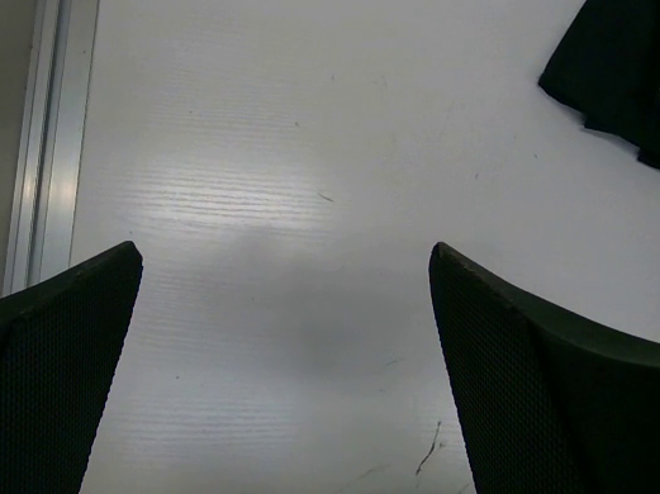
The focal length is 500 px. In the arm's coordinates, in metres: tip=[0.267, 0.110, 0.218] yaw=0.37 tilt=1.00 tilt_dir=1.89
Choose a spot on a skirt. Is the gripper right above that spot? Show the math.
Skirt: pixel (644, 38)
Going straight down, the gripper lands at: (270, 251)
Offset right in the picture ≈ 0.288 m
Offset up in the picture ≈ 0.166 m
Picture right, in the arm's axes = (cos(yaw), sin(yaw)) = (cos(0.37), sin(0.37)) = (0.932, 0.362)
Picture up, in the arm's axes = (-sin(yaw), cos(yaw)) = (-0.362, 0.932)
Move = offset right · picture right + offset up · picture up = 0.288 · (0.932, 0.362) + 0.166 · (-0.362, 0.932) = (0.208, 0.259) m
Goal = tip + move = (0.267, 0.110) + (0.208, 0.259) = (0.475, 0.369) m
Length of the move = √(0.208² + 0.259²) = 0.332 m
Lined up (within 0.02 m)? 0.332 ≥ 0.02, so no
